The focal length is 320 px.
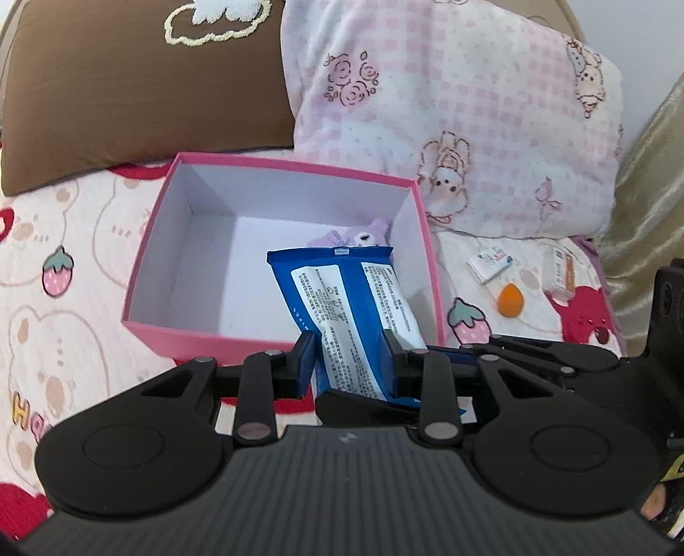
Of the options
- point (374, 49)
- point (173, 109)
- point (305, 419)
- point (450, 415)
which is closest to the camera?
point (450, 415)

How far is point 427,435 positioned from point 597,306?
62.1 centimetres

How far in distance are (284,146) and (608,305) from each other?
686mm

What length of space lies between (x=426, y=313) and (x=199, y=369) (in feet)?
0.834

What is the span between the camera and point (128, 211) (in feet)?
1.246

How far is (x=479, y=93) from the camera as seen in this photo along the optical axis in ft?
1.236

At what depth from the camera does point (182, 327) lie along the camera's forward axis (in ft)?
1.053

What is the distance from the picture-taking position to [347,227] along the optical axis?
0.442 metres

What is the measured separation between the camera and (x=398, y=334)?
16.5 centimetres

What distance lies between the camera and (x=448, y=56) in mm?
348

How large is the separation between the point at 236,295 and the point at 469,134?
38.2cm

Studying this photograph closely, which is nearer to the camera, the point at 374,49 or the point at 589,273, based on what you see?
the point at 374,49

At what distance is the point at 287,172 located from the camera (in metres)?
0.350

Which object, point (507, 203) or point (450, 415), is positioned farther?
point (507, 203)

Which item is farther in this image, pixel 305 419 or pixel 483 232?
pixel 483 232

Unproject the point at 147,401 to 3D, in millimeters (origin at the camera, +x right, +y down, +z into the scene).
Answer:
(-48, 34, 62)

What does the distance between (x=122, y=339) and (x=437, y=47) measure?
21.02 inches

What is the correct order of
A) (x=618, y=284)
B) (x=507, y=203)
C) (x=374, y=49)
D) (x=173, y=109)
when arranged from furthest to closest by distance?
(x=618, y=284)
(x=507, y=203)
(x=173, y=109)
(x=374, y=49)

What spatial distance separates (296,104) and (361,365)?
369 millimetres

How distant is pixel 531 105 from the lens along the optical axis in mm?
386

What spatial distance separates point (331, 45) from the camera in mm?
329

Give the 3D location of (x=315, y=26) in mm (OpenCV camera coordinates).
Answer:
(-38, -297, 318)

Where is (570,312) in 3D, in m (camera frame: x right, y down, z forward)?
(0.389, 0.084, 0.449)
